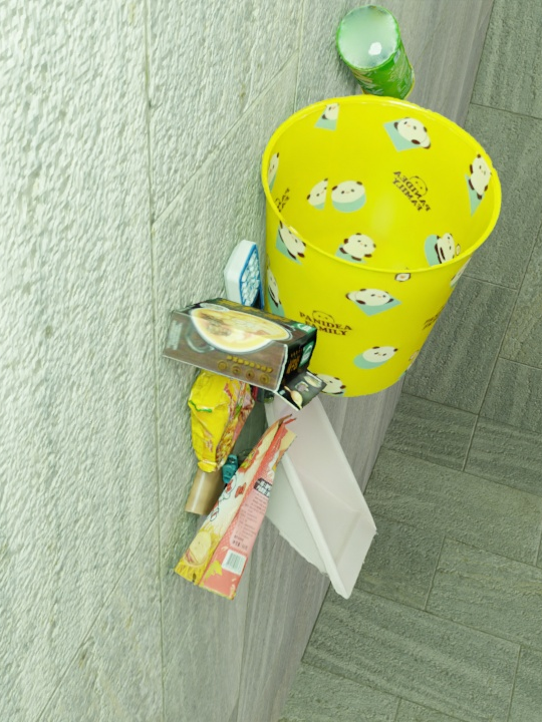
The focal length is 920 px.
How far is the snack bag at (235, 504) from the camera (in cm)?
101.1
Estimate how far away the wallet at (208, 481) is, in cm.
102.7
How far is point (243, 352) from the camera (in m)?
0.773
